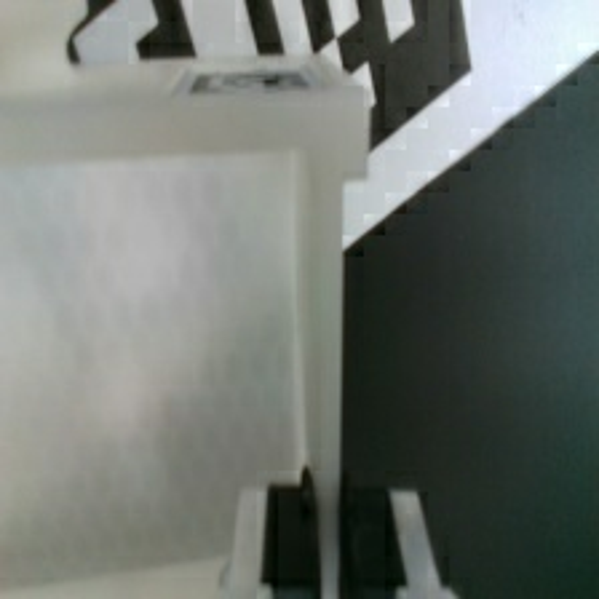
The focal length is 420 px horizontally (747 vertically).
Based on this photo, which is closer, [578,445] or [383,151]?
[383,151]

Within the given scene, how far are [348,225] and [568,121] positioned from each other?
0.201 ft

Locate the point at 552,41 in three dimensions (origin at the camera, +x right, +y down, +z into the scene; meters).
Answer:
(0.063, -0.036, 0.107)

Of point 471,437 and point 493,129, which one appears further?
point 471,437

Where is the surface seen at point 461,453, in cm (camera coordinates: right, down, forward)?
(5.0, 2.8, 13.5)

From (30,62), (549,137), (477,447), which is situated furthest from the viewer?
(477,447)

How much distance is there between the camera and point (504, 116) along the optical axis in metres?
0.11

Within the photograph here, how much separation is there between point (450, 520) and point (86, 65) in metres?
0.13

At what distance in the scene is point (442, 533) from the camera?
14.1 cm

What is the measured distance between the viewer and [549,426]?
0.14m

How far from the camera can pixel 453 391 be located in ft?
0.42

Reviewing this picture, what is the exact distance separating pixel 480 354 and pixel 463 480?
26mm

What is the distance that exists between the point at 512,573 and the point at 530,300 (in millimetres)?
59

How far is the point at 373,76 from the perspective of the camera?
0.334 ft

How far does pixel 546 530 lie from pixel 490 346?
5.0cm

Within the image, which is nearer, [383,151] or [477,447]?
[383,151]

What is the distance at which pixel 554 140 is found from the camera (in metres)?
0.11

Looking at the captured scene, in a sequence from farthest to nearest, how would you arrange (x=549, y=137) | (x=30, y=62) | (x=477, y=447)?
(x=477, y=447), (x=549, y=137), (x=30, y=62)

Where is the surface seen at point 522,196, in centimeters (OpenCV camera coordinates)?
(6.0, -1.5, 11.7)

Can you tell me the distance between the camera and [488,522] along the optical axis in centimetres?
14.2

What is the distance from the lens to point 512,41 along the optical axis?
0.346 ft

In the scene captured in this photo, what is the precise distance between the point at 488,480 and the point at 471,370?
0.98 inches

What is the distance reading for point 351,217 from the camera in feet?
0.36
